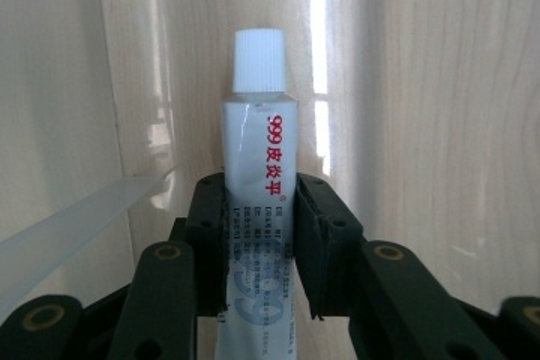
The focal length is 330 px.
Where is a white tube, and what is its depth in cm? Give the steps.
Location: (258, 195)
Endpoints: (227, 194), (294, 194)
Size in pixels = 294 - 227 = 67 px
Physical size ≈ 1.7 cm
Depth = focal length · physical size / size in pixels = 330 · 1.7 / 67 = 8.4 cm
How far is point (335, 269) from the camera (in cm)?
7.2
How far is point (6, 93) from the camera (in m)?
0.119
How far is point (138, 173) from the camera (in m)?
0.124
